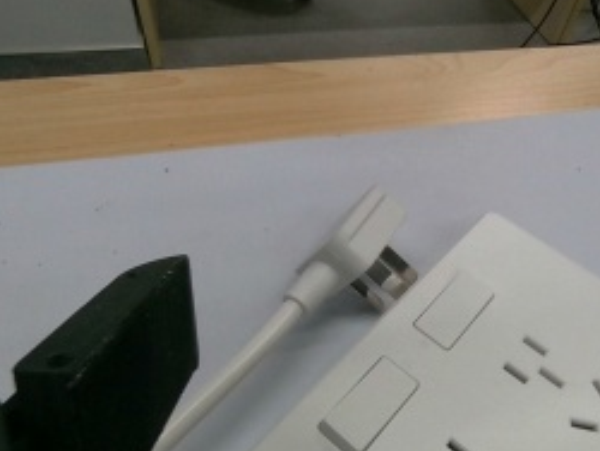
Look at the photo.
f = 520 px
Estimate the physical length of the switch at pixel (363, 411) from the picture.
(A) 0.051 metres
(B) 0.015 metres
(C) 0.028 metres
C
